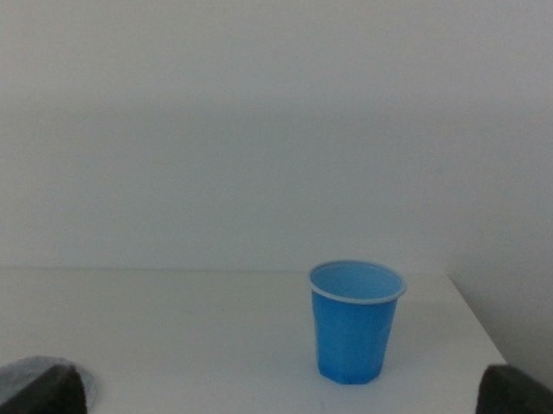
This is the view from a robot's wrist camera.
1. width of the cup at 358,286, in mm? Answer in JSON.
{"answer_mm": 54}
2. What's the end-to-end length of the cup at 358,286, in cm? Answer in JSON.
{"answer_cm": 9.3}
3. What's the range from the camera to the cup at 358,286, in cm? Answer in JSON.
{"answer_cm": 49.3}
